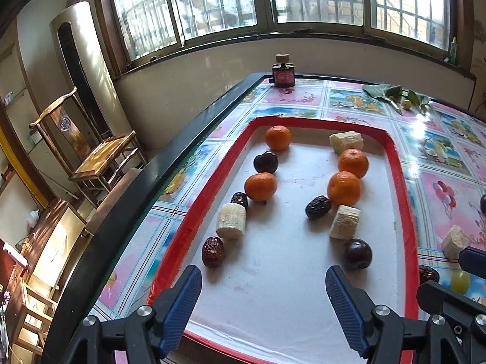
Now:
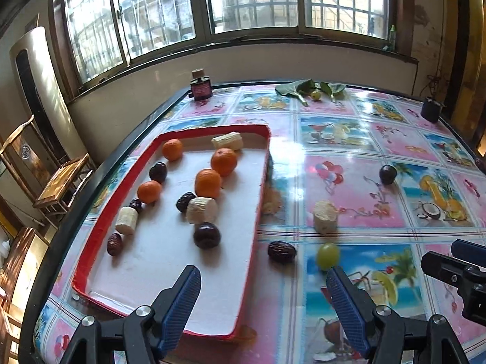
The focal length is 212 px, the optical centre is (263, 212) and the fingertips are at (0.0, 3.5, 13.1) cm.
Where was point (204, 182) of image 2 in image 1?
[347, 187]
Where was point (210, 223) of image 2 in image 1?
[362, 240]
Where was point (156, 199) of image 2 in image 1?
[269, 197]
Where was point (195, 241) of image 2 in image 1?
[342, 260]
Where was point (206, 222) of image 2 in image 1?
[356, 238]
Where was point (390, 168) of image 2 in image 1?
out of view
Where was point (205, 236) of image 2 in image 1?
[361, 257]
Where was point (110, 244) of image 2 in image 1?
[210, 253]
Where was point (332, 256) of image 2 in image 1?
[465, 284]
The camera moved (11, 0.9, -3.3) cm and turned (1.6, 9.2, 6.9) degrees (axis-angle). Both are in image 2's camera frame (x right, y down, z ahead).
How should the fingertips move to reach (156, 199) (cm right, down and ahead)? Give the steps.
Match in image 1: (269, 197)
Lens distortion: too large to triangulate
Estimated depth ≈ 25.0 cm
Right of the camera ≈ -14.0 cm
Down from the camera ≈ -1.7 cm
From the fingertips = (right, down, depth) − fingertips = (-14.0, -1.7, 25.0) − (0.0, 3.5, 13.1) = (-14.0, -5.2, 11.9) cm
Between the fingers? no
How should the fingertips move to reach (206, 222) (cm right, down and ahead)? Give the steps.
Match in image 1: (356, 238)
Lens distortion: small
Corrected for the turn = (356, 238) rotated by (-1.6, -9.2, -6.9) degrees = (321, 234)
Shift in x = 321 − 206 = 115 px
Pixels from centre = 321 − 263 = 58 px
Depth = (focal length × move right − pixels from centre × move ahead) ÷ shift = (212 × 11 − 58 × (-3.3)) ÷ 115 = (2332 − (-191.4)) ÷ 115 = 2523.4 ÷ 115 = 21.9 cm
Right of the camera = (x − centre x) × depth ÷ focal length = (206 − 263) × 21.9 ÷ 212 = -5.9 cm
Down from the camera = (y − centre y) × depth ÷ focal length = (222 − 212) × 21.9 ÷ 212 = 1.0 cm
From the fingertips = (right, down, depth) − fingertips = (-5.9, 1.0, 21.9) − (0.0, 3.5, 13.1) = (-5.9, -2.5, 8.8) cm
Between the fingers? no
